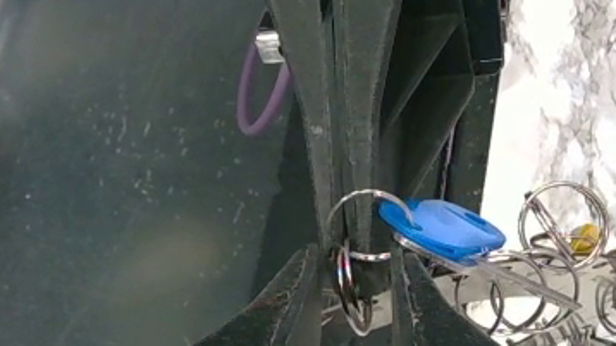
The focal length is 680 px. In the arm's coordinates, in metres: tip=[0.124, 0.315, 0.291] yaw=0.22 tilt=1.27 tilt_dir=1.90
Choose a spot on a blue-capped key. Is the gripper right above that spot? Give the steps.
Blue-capped key: pixel (444, 229)
Going straight down, the gripper lands at: (360, 266)
Gap right in the picture ≈ 0.017 m
Gap up in the picture ≈ 0.009 m
Picture right, in the arm's axes = (cos(yaw), sin(yaw)) = (cos(0.22), sin(0.22)) = (0.976, 0.218)
Picture up, in the arm's axes = (-sin(yaw), cos(yaw)) = (-0.218, 0.976)
Move = gap right × picture right + gap up × picture up = 0.017 × (0.976, 0.218) + 0.009 × (-0.218, 0.976) = (0.015, 0.012) m
Goal = tip + move = (0.124, 0.315) + (0.015, 0.012) = (0.139, 0.327) m
Length of the move = √(0.015² + 0.012²) = 0.019 m
Lined up (within 0.02 m)? 0.019 < 0.02, so yes
